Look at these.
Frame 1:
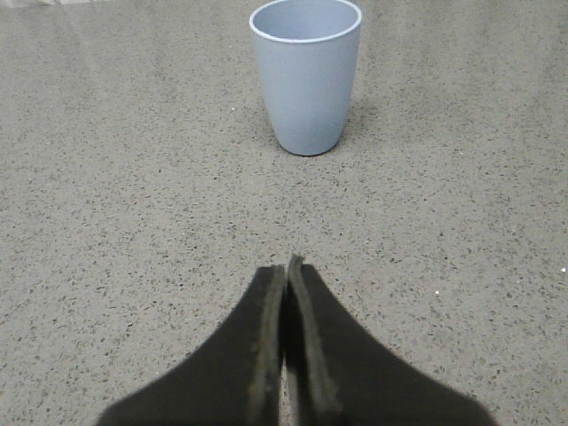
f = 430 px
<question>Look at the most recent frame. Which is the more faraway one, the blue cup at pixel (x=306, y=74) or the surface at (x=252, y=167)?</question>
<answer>the surface at (x=252, y=167)</answer>
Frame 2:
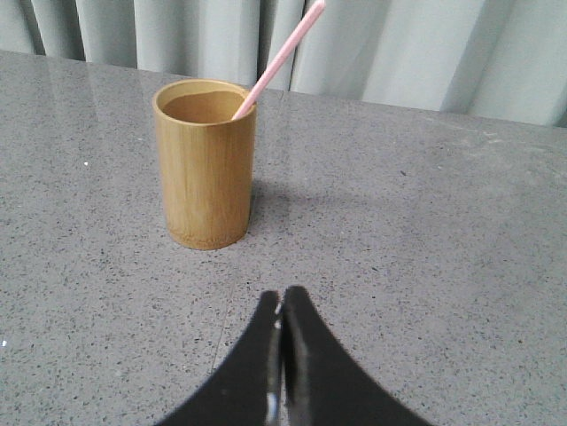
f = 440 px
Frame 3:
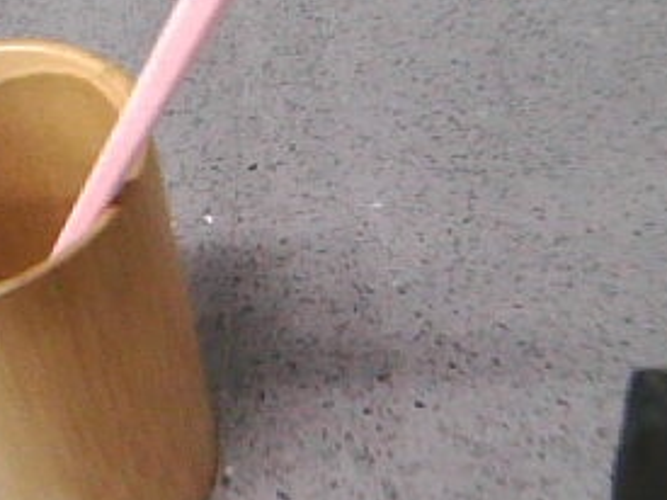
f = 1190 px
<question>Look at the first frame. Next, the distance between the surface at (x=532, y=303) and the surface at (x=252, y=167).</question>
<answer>about 21.4 cm</answer>
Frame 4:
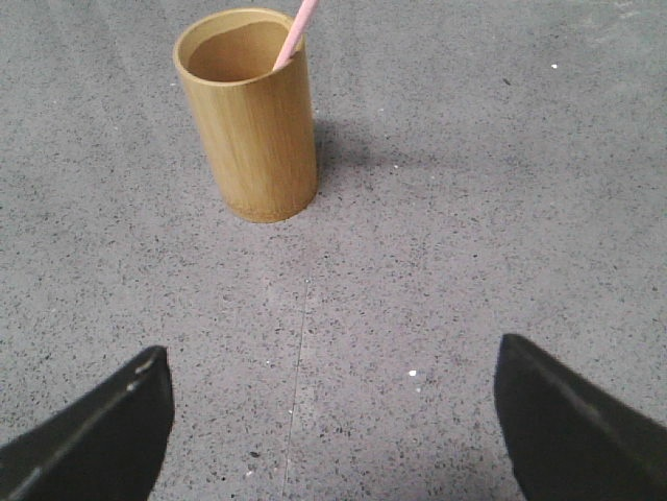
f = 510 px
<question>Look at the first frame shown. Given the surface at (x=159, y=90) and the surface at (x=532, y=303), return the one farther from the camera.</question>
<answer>the surface at (x=159, y=90)</answer>
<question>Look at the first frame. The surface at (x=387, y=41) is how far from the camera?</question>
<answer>about 49.9 cm</answer>
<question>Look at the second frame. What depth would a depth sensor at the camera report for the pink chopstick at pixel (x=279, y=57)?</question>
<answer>about 30.9 cm</answer>
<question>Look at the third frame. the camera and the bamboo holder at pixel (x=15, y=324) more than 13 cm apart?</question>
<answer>yes</answer>
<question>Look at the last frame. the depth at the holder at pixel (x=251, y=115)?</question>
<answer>about 31.1 cm</answer>
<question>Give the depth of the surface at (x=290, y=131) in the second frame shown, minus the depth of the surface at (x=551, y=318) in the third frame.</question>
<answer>20.5 cm</answer>
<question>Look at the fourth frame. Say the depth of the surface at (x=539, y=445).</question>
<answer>about 9.5 cm</answer>
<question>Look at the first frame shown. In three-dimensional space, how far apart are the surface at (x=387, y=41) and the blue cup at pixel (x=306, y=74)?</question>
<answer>about 24.6 cm</answer>
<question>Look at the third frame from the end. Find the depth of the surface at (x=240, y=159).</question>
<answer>about 35.1 cm</answer>
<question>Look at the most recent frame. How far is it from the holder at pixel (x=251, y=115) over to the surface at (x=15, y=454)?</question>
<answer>about 26.0 cm</answer>
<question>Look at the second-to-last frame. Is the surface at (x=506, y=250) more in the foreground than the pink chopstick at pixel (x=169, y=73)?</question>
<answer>no</answer>
